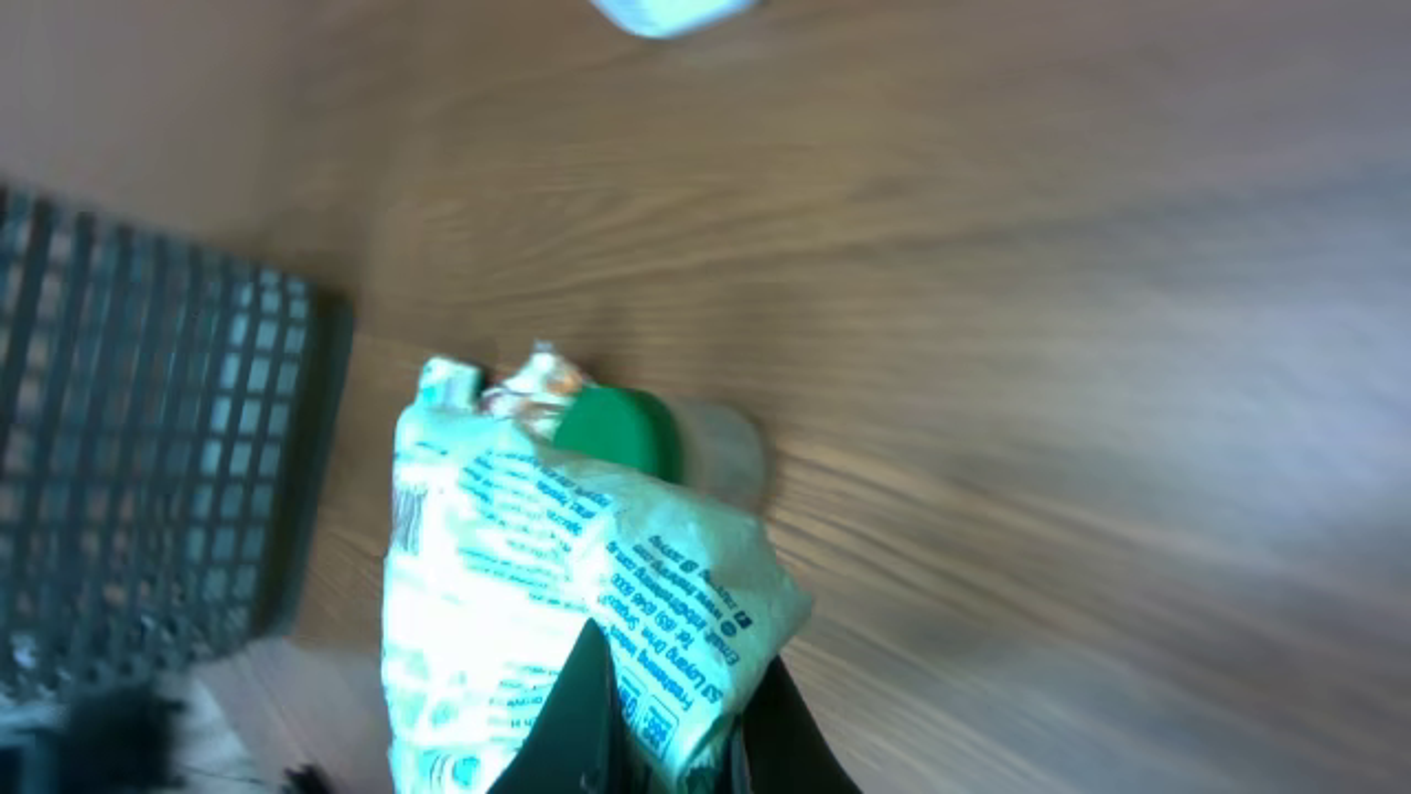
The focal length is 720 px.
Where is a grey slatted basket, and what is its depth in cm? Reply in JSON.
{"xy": [173, 349], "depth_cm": 53.9}
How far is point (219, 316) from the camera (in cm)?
56.0
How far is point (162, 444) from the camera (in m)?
0.54
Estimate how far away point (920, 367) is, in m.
0.29
